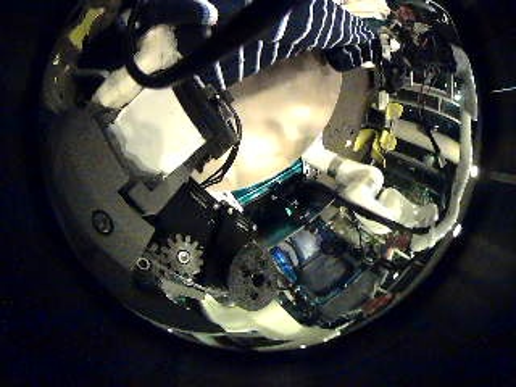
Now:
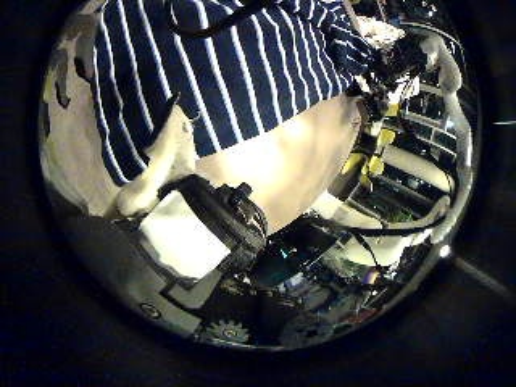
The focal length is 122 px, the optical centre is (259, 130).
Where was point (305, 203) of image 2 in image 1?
[295, 150]
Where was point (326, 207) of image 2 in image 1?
[320, 157]
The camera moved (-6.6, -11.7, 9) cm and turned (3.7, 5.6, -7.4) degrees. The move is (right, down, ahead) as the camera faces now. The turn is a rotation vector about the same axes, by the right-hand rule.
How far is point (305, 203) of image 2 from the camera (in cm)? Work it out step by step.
Same point in image 1: (295, 150)
Lens distortion: too large to triangulate
Estimated depth ≈ 31.4 cm
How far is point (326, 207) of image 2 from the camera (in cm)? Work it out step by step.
Same point in image 1: (320, 157)
Lens distortion: too large to triangulate
Estimated depth ≈ 37.8 cm
